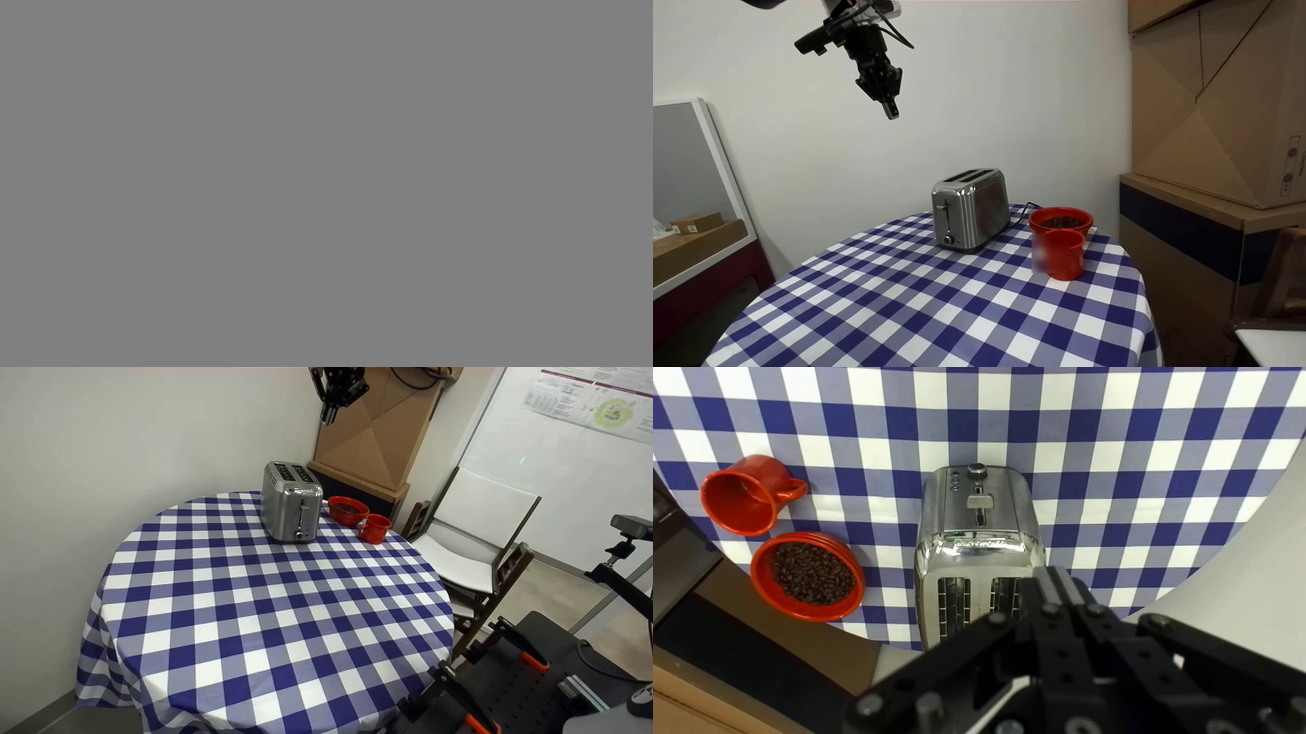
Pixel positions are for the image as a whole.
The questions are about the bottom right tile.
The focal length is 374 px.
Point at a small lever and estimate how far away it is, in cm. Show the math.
Pixel: (980, 501)
Endpoints: (966, 502), (993, 500)
Apparent size = √((993 - 966)² + (502 - 500)²) = 27 px
True size ≈ 2.9 cm
Depth = focal length × true size / apparent size = 374 × 2.9 / 27 = 40.2 cm
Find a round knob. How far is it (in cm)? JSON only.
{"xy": [977, 470], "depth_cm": 47.1}
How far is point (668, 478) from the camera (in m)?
0.534
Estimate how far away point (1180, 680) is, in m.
0.089
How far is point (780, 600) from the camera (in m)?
0.589
